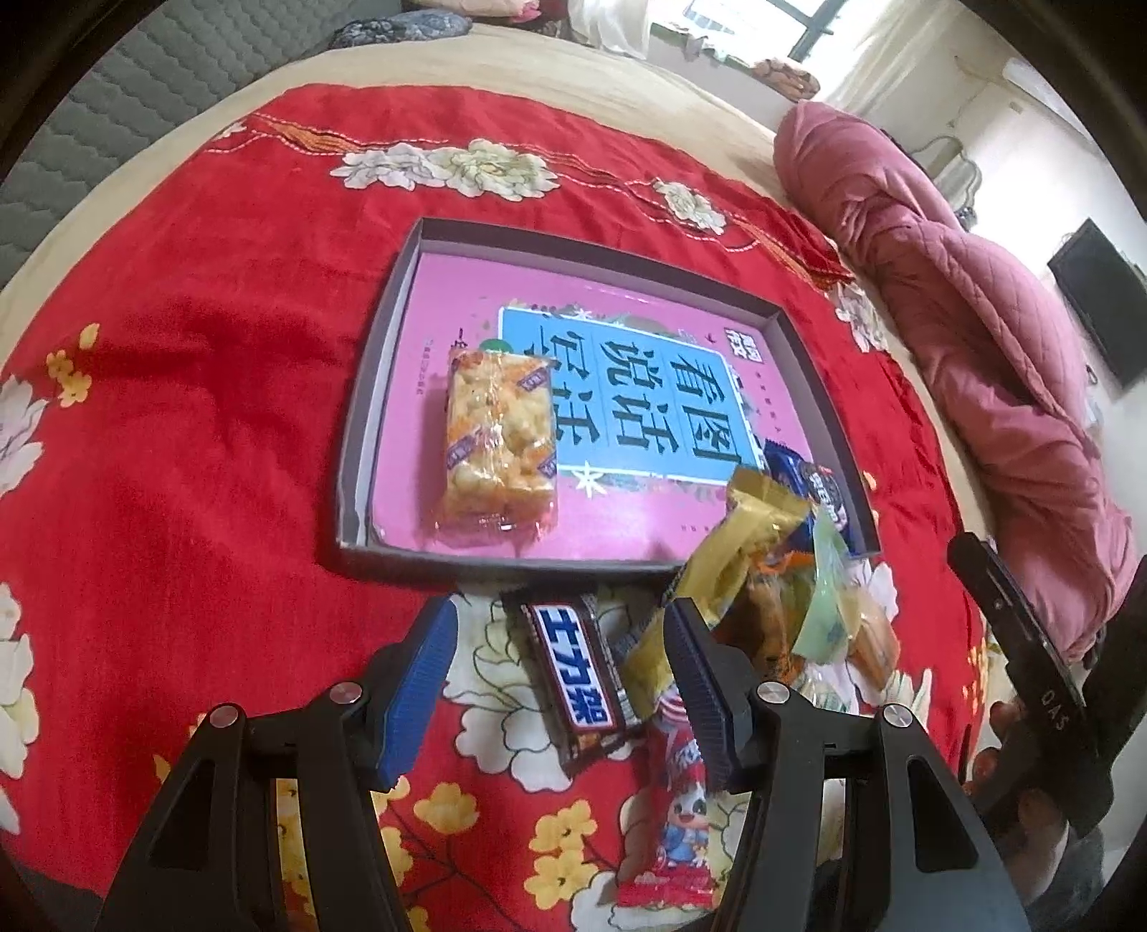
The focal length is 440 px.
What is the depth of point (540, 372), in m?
0.203
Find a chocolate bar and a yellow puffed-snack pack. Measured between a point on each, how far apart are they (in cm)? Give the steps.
Chocolate bar: at (574, 664), depth ~ 16.6 cm
Yellow puffed-snack pack: at (499, 441), depth ~ 17.9 cm
Gap in the image plane ~ 9.4 cm
Depth gap = 17.9 - 16.6 = 1.3 cm
Distance = sqrt(gap in the image plane**2 + depth gap**2) = sqrt(9.4**2 + 1.3**2) = 9.5 cm
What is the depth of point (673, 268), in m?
0.295
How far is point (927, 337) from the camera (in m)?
0.505
